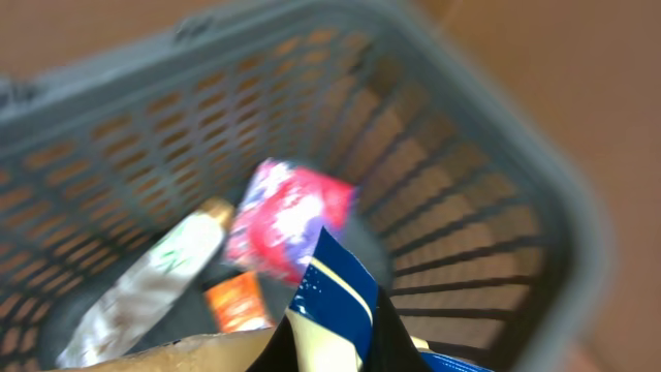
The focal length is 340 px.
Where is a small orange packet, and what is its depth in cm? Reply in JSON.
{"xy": [234, 296], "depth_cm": 36.3}
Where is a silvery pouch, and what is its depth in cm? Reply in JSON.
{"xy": [136, 303], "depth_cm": 32.4}
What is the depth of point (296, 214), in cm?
37.7
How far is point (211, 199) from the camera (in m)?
0.384
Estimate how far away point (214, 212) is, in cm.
37.7
